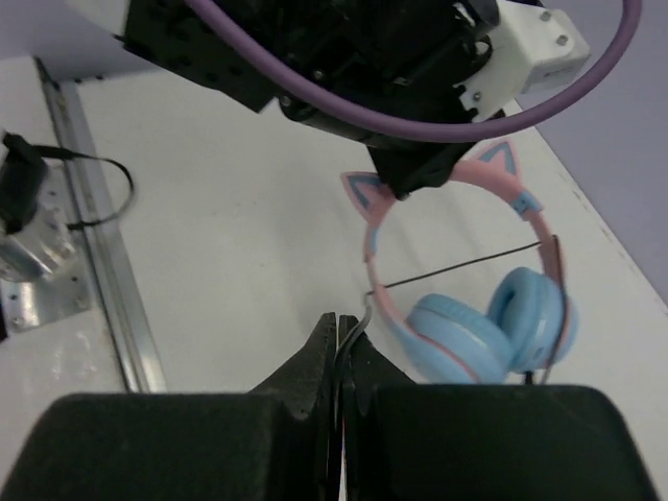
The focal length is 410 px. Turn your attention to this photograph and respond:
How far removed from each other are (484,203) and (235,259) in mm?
387

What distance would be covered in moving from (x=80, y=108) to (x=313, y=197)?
1.137 feet

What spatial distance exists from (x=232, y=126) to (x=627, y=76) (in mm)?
573

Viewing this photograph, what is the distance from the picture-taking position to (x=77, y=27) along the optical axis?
551 mm

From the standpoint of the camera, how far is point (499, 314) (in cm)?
35.9

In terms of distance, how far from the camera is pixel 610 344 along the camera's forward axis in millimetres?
576

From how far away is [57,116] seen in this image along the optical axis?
548 millimetres

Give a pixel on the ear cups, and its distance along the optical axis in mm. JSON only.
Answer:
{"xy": [470, 336], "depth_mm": 323}

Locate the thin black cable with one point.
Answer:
(355, 333)

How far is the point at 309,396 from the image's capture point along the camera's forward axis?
0.243 feet

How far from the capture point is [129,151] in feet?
1.809

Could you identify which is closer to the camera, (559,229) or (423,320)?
(423,320)

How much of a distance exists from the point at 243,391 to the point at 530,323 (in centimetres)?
30.1

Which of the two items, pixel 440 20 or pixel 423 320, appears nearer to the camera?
pixel 440 20

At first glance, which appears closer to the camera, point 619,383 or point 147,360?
point 147,360

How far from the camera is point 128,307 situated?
46.9 centimetres

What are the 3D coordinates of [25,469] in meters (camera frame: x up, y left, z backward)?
(-0.016, 0.023, -0.030)

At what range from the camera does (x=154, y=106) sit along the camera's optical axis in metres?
0.589

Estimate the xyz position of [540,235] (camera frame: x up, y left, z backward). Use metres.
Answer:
(0.017, -0.187, -0.380)
